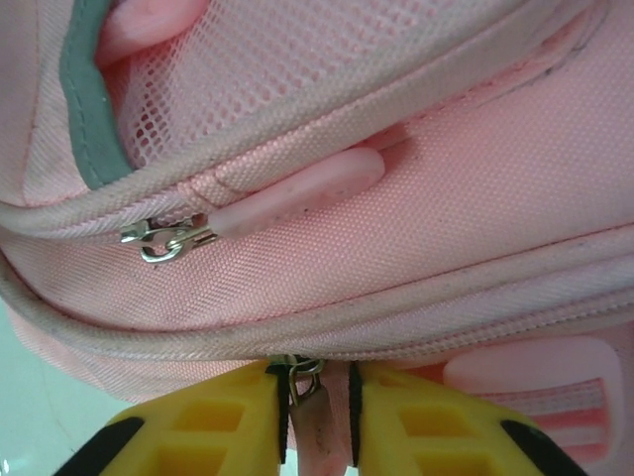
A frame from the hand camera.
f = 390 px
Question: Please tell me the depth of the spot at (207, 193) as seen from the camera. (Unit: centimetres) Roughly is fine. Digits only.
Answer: 6

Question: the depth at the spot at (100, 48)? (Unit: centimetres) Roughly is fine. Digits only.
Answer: 8

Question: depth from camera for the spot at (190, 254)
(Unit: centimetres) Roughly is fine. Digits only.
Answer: 8

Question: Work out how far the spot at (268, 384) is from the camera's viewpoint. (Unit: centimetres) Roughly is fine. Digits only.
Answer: 7

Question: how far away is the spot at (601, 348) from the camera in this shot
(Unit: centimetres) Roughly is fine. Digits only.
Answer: 7

